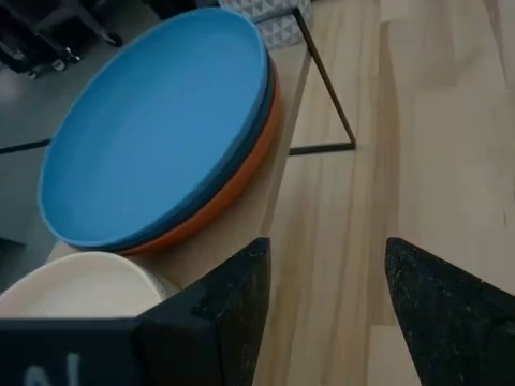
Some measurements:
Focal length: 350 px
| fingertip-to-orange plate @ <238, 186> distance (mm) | 108 |
